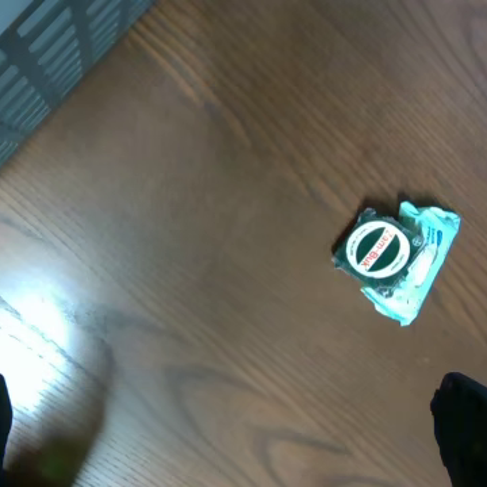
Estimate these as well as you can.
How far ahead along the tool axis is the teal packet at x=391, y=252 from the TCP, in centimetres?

29.5

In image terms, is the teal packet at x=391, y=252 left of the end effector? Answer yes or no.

no

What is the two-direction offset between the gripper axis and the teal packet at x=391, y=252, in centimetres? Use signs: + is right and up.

[16.2, -11.5]

